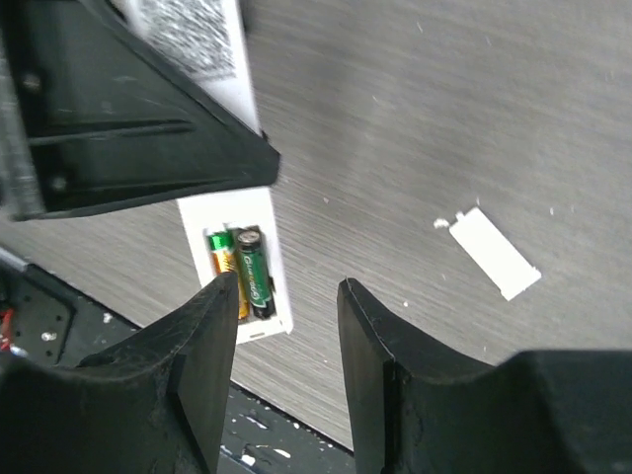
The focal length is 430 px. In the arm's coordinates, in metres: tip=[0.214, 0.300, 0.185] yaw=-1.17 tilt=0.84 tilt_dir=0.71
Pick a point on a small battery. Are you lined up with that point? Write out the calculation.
Small battery: at (248, 241)
Going straight down, the gripper lands at: (367, 242)
Offset right in the image: about -0.024 m
Offset up in the image: about 0.013 m
Image right, in the arm's axes = (cos(yaw), sin(yaw)) = (cos(-1.17), sin(-1.17)) = (0.390, -0.921)
Image up, in the arm's axes = (-sin(yaw), cos(yaw)) = (0.921, 0.390)
Move = offset right * image right + offset up * image up = -0.024 * (0.390, -0.921) + 0.013 * (0.921, 0.390) = (0.003, 0.027) m
Target = tip + move = (0.214, 0.300) + (0.003, 0.027) = (0.217, 0.327) m
Distance to move = sqrt(0.003^2 + 0.027^2) = 0.027 m
Lined up (within 0.02 m)? 0.027 >= 0.02, so no
